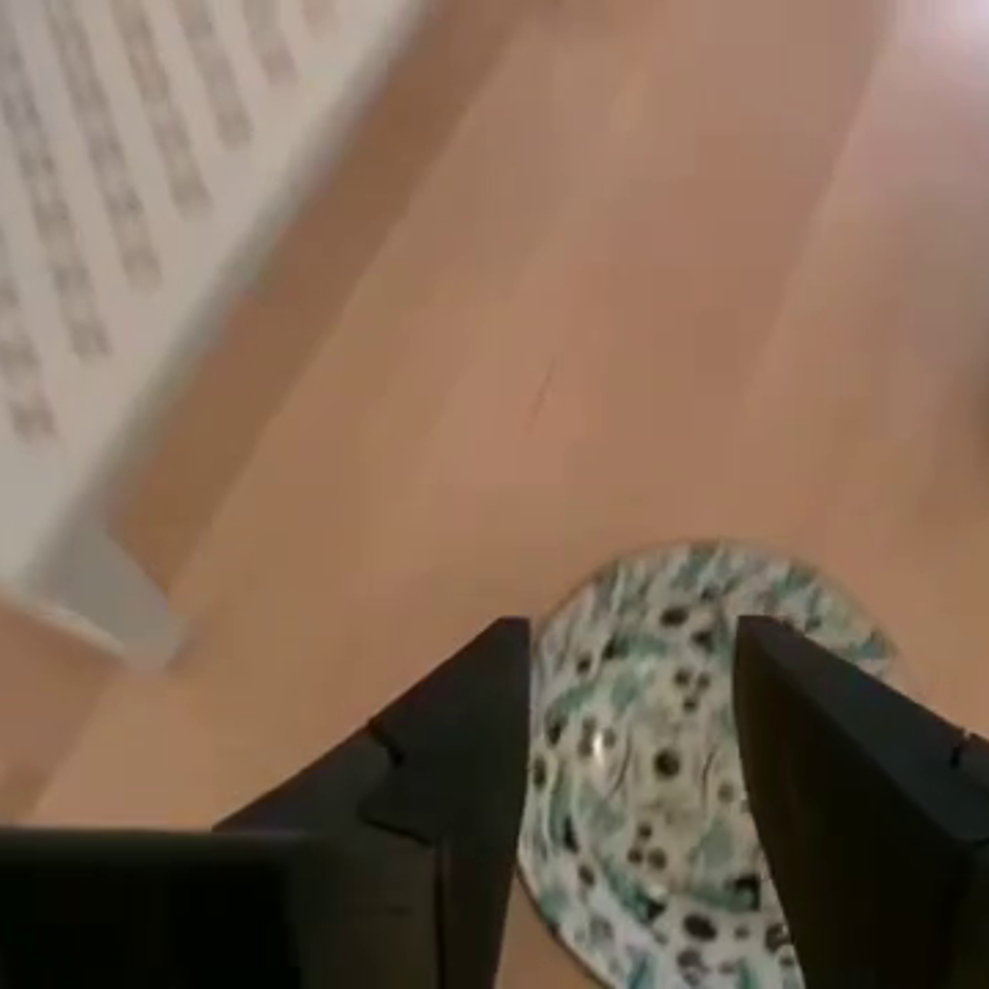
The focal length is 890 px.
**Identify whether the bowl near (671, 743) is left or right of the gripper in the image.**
right

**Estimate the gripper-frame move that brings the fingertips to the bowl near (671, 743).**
right 3.0 cm, then down 9.3 cm, then forward 11.6 cm

